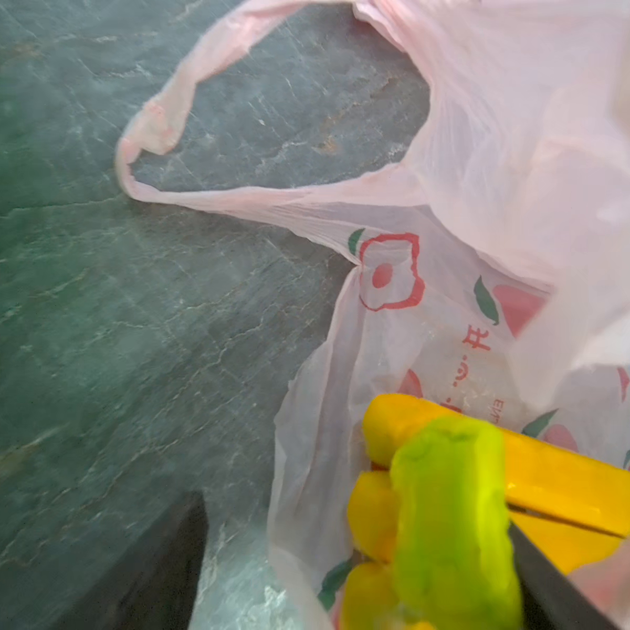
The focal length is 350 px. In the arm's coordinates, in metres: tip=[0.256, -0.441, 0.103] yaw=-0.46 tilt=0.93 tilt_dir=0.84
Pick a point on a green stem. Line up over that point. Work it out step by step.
Green stem: at (448, 503)
Spot straight below the gripper: (265, 496)
Offset right in the picture ≈ 0.014 m
Offset up in the picture ≈ 0.004 m
Picture right, in the arm's axes = (cos(yaw), sin(yaw)) = (cos(-0.46), sin(-0.46)) = (0.896, -0.444)
Picture up, in the arm's axes = (-sin(yaw), cos(yaw)) = (0.444, 0.896)
Move = offset right × picture right + offset up × picture up = 0.014 × (0.896, -0.444) + 0.004 × (0.444, 0.896) = (0.014, -0.003) m
Target = tip + move = (0.256, -0.441) + (0.014, -0.003) = (0.270, -0.444) m
Length of the move = √(0.014² + (-0.003)²) = 0.014 m
Already lined up (within 0.02 m)? 0.014 < 0.02, so yes
